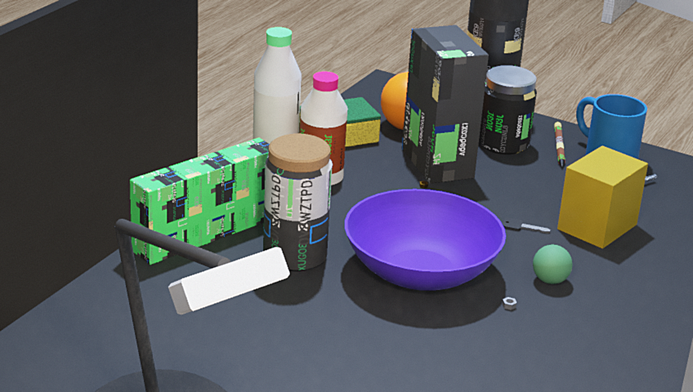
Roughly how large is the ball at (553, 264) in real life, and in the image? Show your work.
Real size ≈ 4.2 cm
Opposite edges: (533, 264), (572, 264)
Apparent size = 572 - 533 = 39 px
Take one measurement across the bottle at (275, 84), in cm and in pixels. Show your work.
Real size ≈ 5.5 cm
Opposite edges: (254, 84), (300, 86)
Apparent size = √((300 - 254)² + (86 - 84)²) = 46 px
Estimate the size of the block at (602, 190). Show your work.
Real size ≈ 11.4 cm
Opposite edges: (592, 243), (610, 149)
Apparent size = √((610 - 592)² + (243 - 149)²) = 96 px
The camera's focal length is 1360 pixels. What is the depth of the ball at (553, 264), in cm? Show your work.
Distance = focal length · real size / apparent size = 1360 · 4.2 / 39 = 146.5 cm
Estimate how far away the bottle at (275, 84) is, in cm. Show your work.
Distance = focal length · real size / apparent size = 1360 · 5.5 / 46 = 162.6 cm
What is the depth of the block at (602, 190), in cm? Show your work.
Distance = focal length · real size / apparent size = 1360 · 11.4 / 96 = 161.5 cm
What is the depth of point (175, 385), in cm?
126.3
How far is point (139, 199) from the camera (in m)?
1.451
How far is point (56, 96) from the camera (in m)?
1.854
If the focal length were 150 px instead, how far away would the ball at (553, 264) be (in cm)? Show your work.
Distance = focal length · real size / apparent size = 150 · 4.2 / 39 = 16.2 cm
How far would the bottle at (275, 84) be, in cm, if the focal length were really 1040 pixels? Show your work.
Distance = focal length · real size / apparent size = 1040 · 5.5 / 46 = 124.3 cm
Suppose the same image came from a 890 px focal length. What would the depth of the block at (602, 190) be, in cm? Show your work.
Distance = focal length · real size / apparent size = 890 · 11.4 / 96 = 105.7 cm
